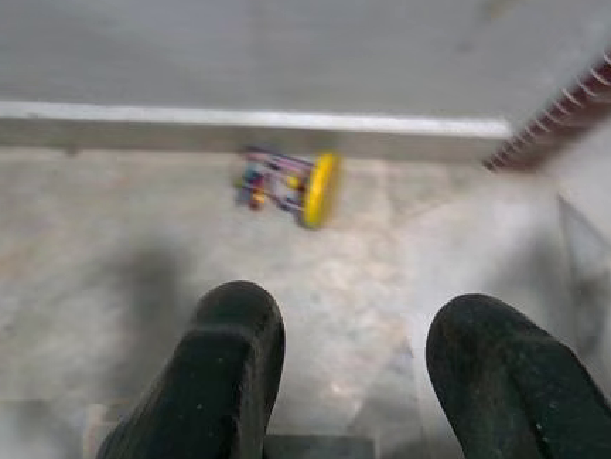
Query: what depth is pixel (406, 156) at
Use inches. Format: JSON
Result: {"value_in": 27.6}
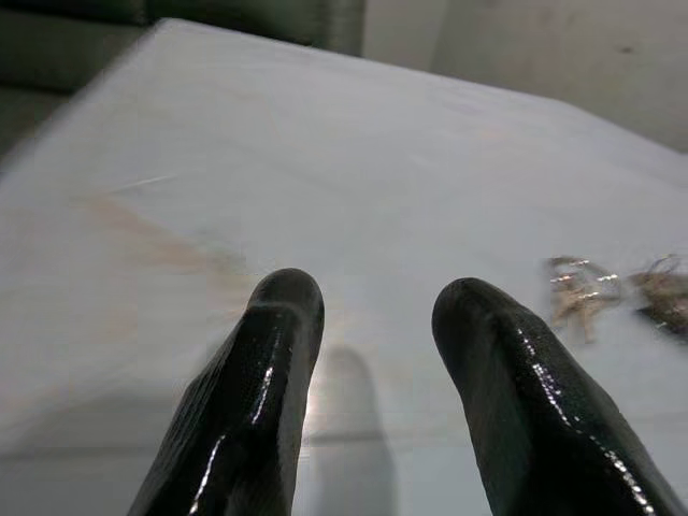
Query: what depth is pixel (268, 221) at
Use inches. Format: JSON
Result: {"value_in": 9.3}
